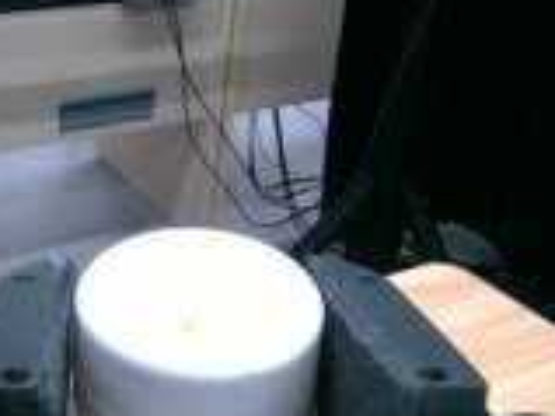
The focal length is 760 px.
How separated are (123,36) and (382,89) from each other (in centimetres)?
49.8

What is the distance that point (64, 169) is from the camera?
211.4 cm

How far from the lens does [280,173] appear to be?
6.328 ft

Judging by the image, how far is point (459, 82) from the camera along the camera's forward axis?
5.162 ft

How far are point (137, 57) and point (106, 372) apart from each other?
1486 millimetres

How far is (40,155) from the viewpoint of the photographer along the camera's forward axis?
7.125ft

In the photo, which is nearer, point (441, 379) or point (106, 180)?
point (441, 379)

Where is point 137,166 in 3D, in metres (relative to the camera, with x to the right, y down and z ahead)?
(-0.369, -0.112, 1.985)

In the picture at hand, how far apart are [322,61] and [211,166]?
345 millimetres

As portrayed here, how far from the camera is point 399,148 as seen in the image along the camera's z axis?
5.017ft

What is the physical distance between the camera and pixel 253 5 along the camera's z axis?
5.297 ft

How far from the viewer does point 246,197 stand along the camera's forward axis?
1.884m

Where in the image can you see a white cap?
(197, 319)

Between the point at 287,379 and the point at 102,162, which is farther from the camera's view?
the point at 102,162

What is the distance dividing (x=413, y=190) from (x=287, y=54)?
410mm

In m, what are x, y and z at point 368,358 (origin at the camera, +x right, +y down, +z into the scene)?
(0.009, 0.015, 0.079)

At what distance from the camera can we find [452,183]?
1689mm

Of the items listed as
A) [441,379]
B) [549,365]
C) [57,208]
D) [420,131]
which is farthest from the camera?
[57,208]
